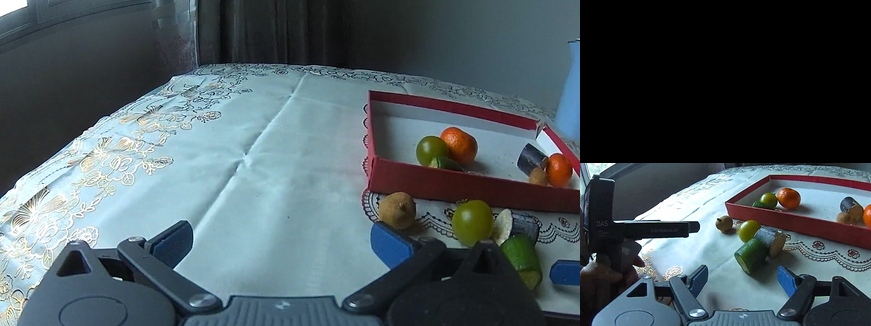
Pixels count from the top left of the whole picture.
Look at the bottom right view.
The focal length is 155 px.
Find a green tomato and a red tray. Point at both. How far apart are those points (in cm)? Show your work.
Green tomato: at (748, 230), depth: about 22.0 cm
Red tray: at (806, 225), depth: about 20.6 cm
Difference in the image plane: about 8.2 cm
Depth difference = 22.0 - 20.6 = 1.4 cm
Straight-line distance = sqrt(difference in the image plane^2 + depth difference^2) = sqrt(8.2^2 + 1.4^2) = 8.3 cm
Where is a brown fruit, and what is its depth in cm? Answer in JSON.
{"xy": [724, 222], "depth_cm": 26.6}
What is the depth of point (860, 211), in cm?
19.5
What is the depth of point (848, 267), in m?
0.152
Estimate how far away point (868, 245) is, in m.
0.156
